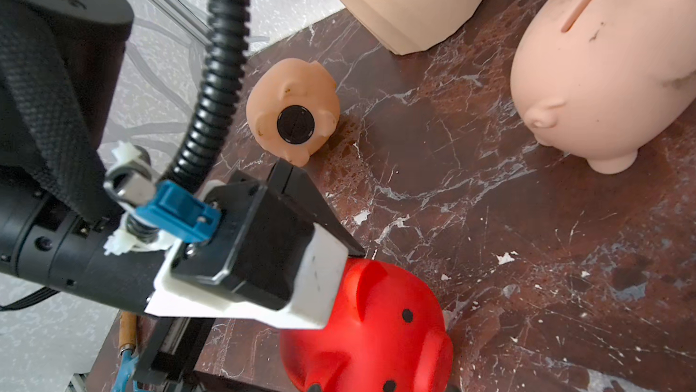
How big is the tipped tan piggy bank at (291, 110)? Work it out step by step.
Physical size: about 11.6 cm
Edge pixels: (262, 147), (325, 69)
Size in the image = sqrt((325 - 262)^2 + (147 - 69)^2) = 100 px
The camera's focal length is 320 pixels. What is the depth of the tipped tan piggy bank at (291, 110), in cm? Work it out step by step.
Distance = focal length * physical size / size in the image = 320 * 11.6 / 100 = 37.1 cm
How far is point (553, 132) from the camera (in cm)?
20.0
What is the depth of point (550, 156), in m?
0.26
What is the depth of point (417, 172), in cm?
32.9
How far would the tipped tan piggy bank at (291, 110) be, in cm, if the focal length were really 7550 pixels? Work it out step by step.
Distance = focal length * physical size / size in the image = 7550 * 11.6 / 100 = 875.8 cm
